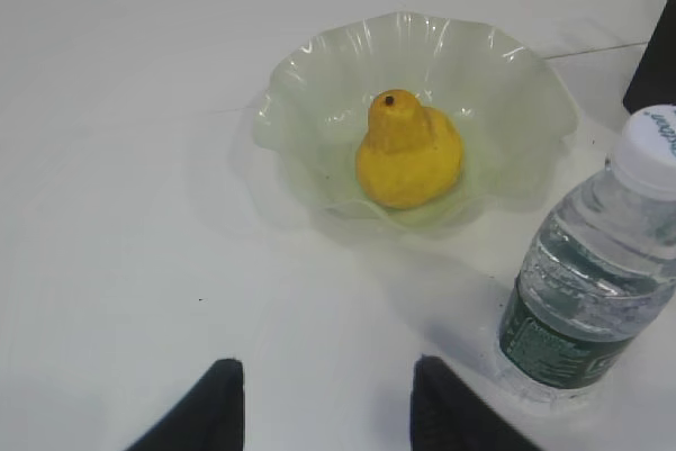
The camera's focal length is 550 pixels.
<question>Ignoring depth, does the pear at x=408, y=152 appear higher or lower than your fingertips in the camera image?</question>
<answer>higher</answer>
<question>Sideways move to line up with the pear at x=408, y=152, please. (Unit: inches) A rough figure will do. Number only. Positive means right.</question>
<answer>2</answer>
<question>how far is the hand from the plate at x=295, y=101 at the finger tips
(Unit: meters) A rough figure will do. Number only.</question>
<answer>0.35</answer>
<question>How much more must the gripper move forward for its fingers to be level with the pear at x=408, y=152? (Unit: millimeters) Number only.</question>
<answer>259</answer>
